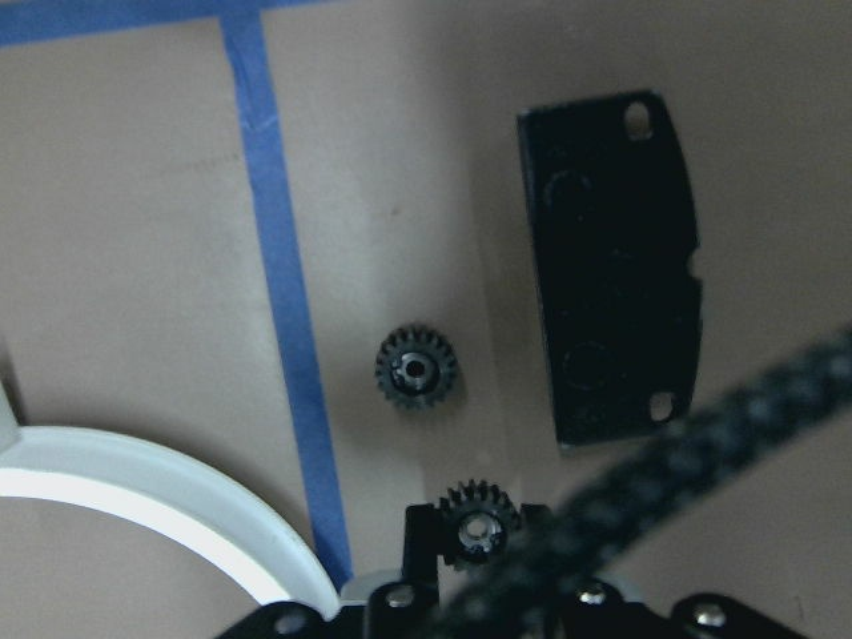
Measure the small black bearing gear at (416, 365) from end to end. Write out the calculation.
Actual span: about 2.2 cm
Endpoints: (416, 325), (416, 408)
Span in the image = 408 - 325 = 83 px
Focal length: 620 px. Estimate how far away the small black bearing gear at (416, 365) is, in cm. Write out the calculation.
Depth = focal length * actual span / span in the image = 620 * 2.2 / 83 = 16.4 cm
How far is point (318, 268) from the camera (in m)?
0.165
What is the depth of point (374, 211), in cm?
16.2
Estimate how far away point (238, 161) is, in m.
0.158
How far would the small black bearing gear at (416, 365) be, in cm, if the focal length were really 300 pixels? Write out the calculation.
Depth = focal length * actual span / span in the image = 300 * 2.2 / 83 = 8.0 cm
